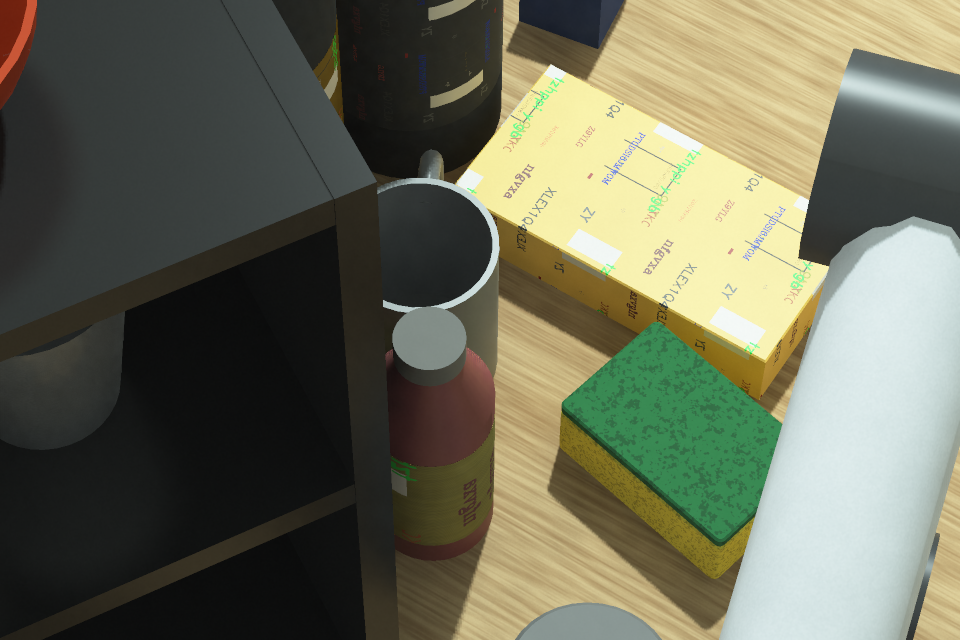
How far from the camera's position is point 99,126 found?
891 millimetres

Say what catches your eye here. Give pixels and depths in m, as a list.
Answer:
- sponge (674, 445): 1.234 m

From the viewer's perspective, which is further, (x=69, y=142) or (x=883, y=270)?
(x=69, y=142)

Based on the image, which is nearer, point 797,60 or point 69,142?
point 69,142

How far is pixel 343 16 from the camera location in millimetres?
1262

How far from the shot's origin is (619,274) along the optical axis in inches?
50.59

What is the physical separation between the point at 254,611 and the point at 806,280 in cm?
29.3

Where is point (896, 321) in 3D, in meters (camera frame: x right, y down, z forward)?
(0.099, 0.000, 0.669)

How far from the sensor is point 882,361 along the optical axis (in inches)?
26.26

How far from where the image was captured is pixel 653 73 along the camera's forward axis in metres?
1.39

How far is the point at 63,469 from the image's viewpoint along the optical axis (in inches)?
40.96

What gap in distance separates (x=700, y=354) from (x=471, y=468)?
0.505 feet

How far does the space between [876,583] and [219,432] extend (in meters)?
0.44

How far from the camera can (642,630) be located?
112.5 centimetres

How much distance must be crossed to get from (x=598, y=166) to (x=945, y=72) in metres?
0.63

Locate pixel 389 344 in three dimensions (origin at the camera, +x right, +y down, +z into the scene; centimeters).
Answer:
(-4.0, 1.1, 123.0)

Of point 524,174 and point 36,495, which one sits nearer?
point 36,495

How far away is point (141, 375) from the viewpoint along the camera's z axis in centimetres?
106.2
